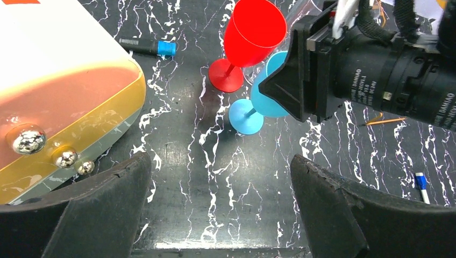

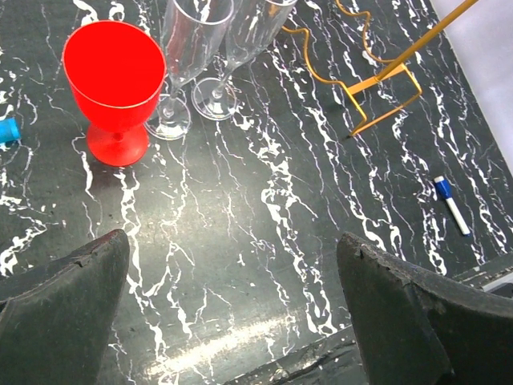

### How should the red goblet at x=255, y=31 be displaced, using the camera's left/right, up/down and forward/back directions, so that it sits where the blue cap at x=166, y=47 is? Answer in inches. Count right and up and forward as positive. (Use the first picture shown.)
[-6.2, -0.1, +2.4]

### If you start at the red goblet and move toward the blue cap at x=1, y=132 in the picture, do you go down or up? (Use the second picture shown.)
down

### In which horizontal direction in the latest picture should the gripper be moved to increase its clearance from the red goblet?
right

